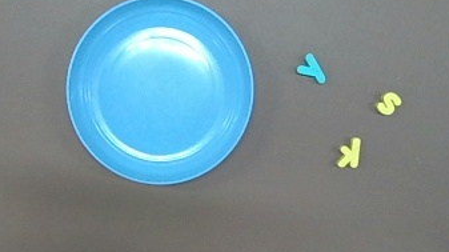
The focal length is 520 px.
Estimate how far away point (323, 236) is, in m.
0.593
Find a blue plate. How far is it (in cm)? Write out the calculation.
Location: (161, 82)
Edges: (67, 89), (252, 89)
Span in pixels = 252 − 67 = 185 px
True span ≈ 19.6 cm
Distance from the camera = focal length × true span / span in pixels = 520 × 19.6 / 185 = 55.1 cm
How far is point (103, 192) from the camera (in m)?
0.595
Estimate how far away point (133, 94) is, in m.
0.562
